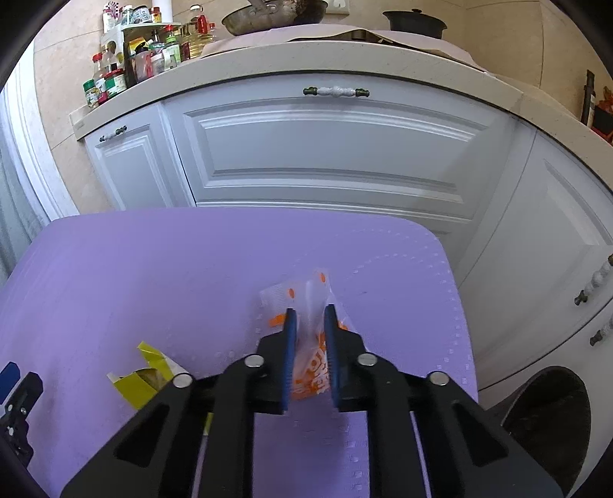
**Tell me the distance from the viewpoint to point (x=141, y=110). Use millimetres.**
368

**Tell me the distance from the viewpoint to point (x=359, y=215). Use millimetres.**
212

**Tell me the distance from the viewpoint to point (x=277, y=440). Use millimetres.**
93

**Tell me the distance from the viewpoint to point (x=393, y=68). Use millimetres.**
290

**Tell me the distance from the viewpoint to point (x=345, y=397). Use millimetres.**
65

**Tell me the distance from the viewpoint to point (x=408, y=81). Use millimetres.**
310

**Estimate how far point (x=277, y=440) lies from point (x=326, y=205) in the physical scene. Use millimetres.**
522

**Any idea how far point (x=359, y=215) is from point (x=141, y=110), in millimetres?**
569

